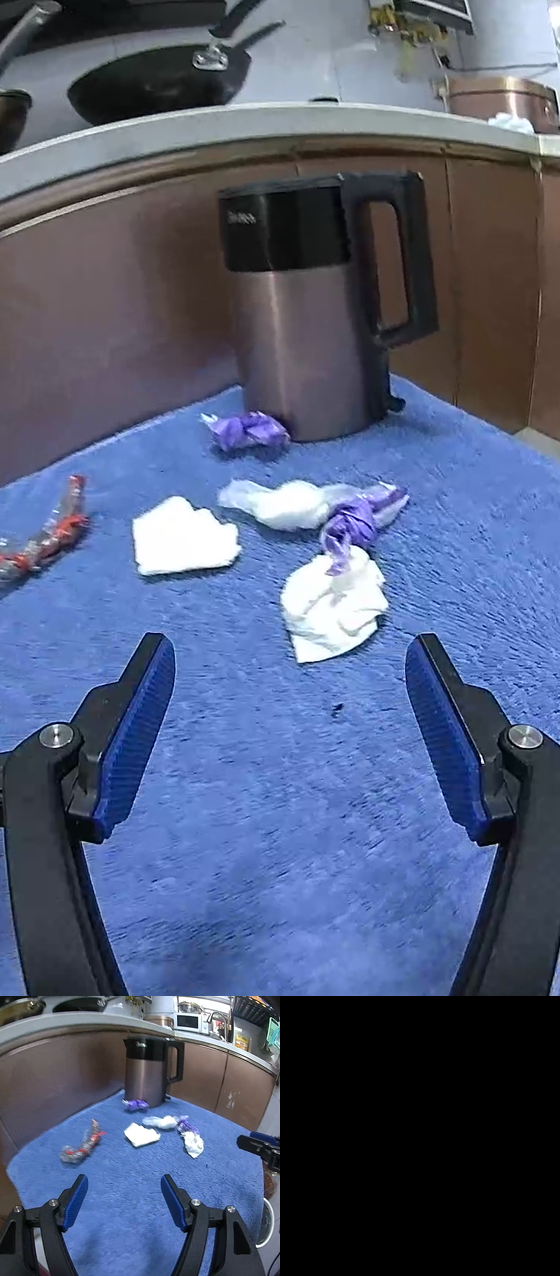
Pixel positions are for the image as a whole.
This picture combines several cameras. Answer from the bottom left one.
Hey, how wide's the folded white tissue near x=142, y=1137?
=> 78 mm.
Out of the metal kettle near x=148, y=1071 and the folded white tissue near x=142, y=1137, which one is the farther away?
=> The metal kettle.
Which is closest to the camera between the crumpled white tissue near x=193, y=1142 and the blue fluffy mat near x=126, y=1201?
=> The blue fluffy mat.
